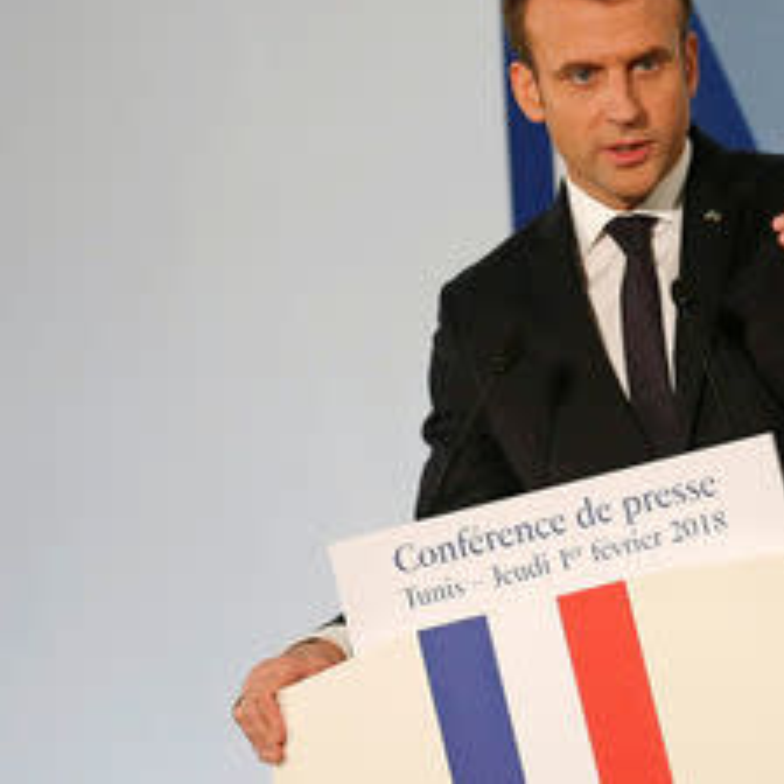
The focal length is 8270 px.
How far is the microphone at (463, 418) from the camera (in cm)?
670.3
